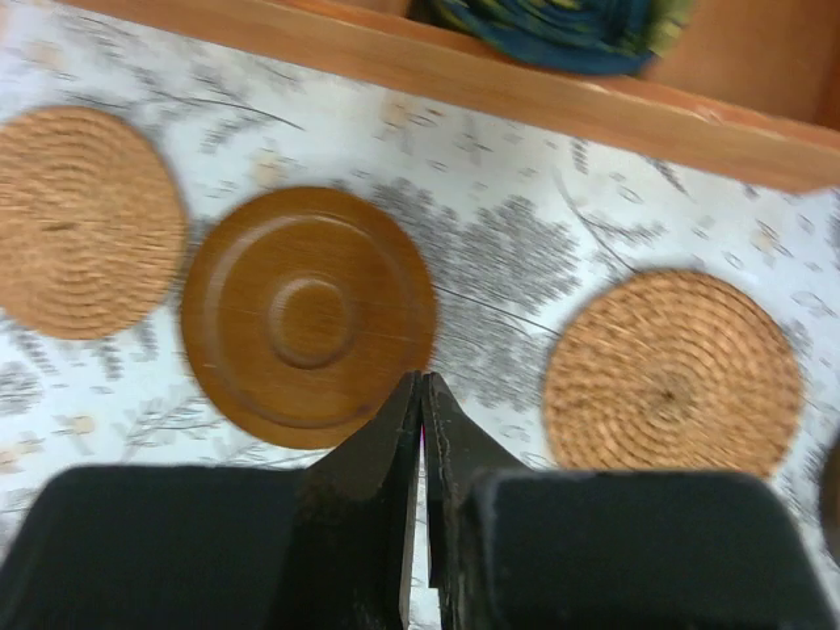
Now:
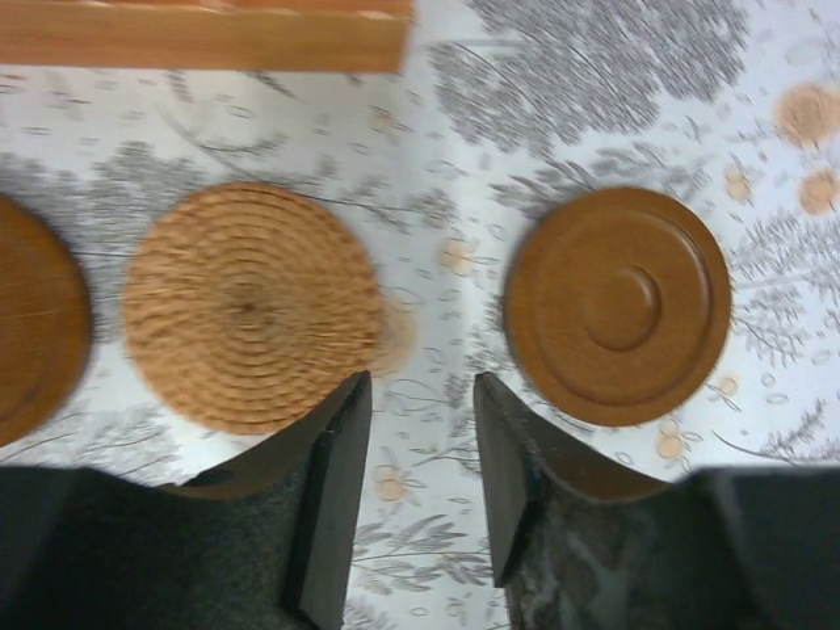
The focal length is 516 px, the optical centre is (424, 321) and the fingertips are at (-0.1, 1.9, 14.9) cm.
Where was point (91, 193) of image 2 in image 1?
[465, 235]
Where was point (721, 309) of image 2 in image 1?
out of view
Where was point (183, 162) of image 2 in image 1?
[559, 228]
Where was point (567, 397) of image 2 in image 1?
out of view
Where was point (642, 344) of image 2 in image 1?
out of view
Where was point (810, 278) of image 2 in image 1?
out of view
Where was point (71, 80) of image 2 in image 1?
[482, 126]
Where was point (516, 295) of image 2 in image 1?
out of view
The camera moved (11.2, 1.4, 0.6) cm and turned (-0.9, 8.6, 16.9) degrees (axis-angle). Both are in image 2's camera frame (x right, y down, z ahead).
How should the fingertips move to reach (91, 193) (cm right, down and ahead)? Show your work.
Match in image 1: (465, 235)
Lens distortion: small
Corrected for the turn = (465, 235) rotated by (0.9, -8.6, -16.9) degrees = (360, 230)
Parallax in x = 360 - 91 = 269 px
Pixels from centre = 360 - 424 = -64 px
Depth = (focal length * move right - pixels from centre * move ahead) / parallax = (516 * 11.2 - (-64) * 0.6) / 269 = (5779.2 - (-38.4)) / 269 = 5817.6 / 269 = 21.6 cm
Right of the camera: about -14.2 cm
Down from the camera: about -5.4 cm
Offset = (right, down, depth) - fingertips = (-14.2, -5.4, 21.6) - (-0.1, 1.9, 14.9) = (-14.1, -7.3, 6.7) cm
Between the fingers? no
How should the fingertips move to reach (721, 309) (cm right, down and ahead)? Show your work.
Match in image 1: out of view, so can't triangulate
Depth: about 23.9 cm
Right of the camera: about 13.9 cm
Down from the camera: about -0.6 cm
Offset = (right, down, depth) - fingertips = (13.9, -0.6, 23.9) - (-0.1, 1.9, 14.9) = (14.0, -2.5, 9.0) cm
Between the fingers? no
